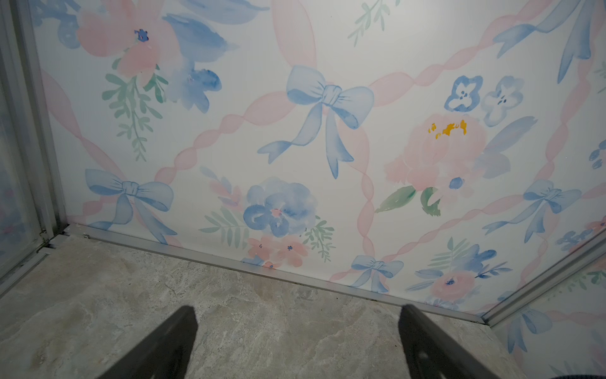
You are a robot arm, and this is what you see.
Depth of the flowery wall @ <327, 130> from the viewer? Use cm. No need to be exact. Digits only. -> 37
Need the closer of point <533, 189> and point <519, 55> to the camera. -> point <519, 55>
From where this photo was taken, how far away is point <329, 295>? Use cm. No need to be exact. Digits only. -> 51
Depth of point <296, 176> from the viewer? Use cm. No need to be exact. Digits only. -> 40
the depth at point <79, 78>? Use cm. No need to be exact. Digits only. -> 30
